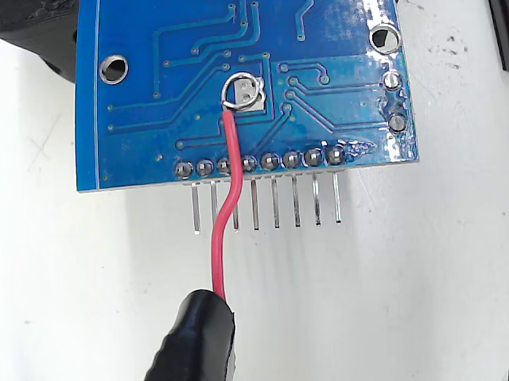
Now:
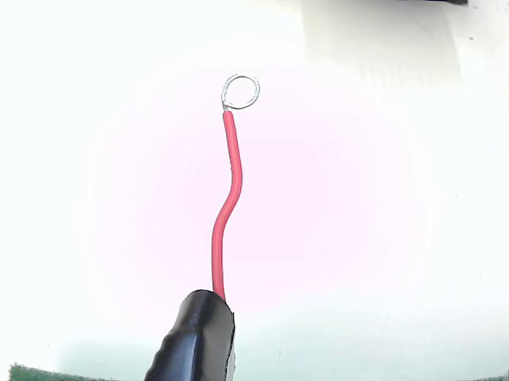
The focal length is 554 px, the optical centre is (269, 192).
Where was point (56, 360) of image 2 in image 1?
out of view
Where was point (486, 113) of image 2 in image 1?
[387, 272]
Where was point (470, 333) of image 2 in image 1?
out of view
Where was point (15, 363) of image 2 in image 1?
out of view
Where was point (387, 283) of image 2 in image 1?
out of view
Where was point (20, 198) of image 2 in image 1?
out of view
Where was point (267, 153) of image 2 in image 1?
[100, 355]
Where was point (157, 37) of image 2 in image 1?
out of view
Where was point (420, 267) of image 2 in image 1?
out of view
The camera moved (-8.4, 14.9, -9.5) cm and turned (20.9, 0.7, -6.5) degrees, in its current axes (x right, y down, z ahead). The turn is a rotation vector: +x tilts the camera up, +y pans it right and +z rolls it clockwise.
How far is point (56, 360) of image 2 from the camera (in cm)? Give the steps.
Match in image 1: out of view, so can't triangulate
Estimated depth: about 22.6 cm
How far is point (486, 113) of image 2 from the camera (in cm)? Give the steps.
Match in image 1: (387, 272)
Lens distortion: too large to triangulate
Estimated depth: about 27.5 cm
